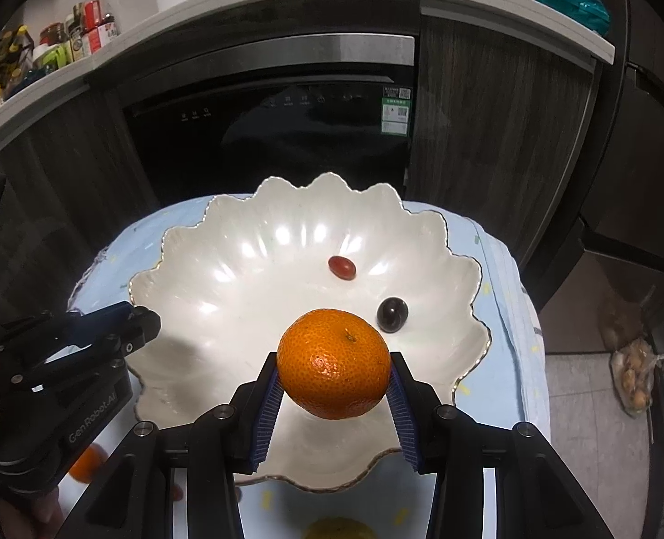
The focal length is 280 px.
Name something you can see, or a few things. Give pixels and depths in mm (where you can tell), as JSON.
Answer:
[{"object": "bag", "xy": [635, 374]}, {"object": "white scalloped plate", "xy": [249, 297], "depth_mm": 263}, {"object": "dark grape", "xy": [393, 315], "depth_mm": 217}, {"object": "small orange fruit", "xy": [86, 463]}, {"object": "yellow-green fruit", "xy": [339, 538]}, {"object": "red oval fruit", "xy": [342, 267], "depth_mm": 263}]

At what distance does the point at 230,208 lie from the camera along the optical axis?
0.276 metres

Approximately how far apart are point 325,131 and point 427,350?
1.272ft

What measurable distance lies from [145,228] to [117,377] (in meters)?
0.358

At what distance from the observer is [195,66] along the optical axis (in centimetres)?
34.9

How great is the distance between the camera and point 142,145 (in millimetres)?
479

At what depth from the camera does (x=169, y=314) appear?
221 millimetres

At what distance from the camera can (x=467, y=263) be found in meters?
0.199

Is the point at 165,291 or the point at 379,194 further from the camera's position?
the point at 379,194

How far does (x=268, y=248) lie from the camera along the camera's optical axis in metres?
0.293

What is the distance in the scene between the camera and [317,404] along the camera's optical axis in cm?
9.0

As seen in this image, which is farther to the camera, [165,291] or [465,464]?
[165,291]

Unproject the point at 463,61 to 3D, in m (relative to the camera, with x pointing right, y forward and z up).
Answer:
(0.192, 0.297, 0.311)

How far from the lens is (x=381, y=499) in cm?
14.3

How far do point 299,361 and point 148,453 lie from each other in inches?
2.35

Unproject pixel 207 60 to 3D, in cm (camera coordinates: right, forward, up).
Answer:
(-20.9, 34.1, 35.4)

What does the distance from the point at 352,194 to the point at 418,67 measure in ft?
0.826

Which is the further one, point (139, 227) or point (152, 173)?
point (152, 173)
